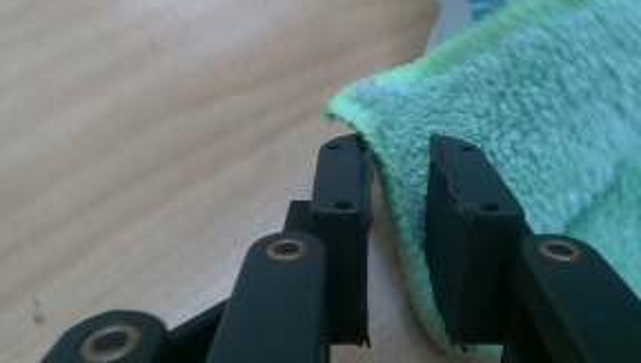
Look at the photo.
- Can you tell how far the surface at x=410, y=132 is from the camera?
- 4 inches
- From this vantage point, how far off is the surface at x=339, y=14?
- 6 inches
- What distance separates the surface at x=548, y=270 from the camera?
- 3 inches
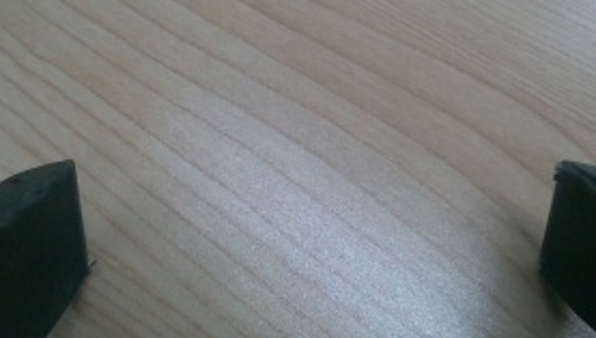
- Can you tell how far the surface at x=498, y=203 is from the camera?
- 4 inches
- From this vantage point, how far off is the surface at x=26, y=115?
- 4 inches
- What distance separates the surface at x=586, y=151 from the camera?
- 4 inches
